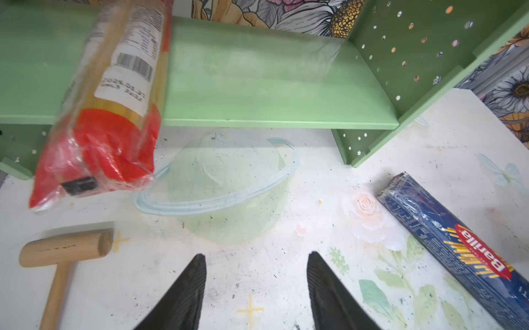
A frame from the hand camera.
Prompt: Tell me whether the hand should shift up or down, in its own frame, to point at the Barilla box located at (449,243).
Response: Down.

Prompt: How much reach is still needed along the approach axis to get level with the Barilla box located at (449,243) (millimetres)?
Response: 130 millimetres.

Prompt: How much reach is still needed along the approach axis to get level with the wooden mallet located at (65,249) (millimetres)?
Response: 81 millimetres.

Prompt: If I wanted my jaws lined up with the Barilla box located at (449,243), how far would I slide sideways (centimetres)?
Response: Right 29 centimetres.

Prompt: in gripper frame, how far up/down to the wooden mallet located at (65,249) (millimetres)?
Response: Down 86 millimetres.

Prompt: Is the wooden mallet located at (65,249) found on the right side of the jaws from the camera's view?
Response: No.

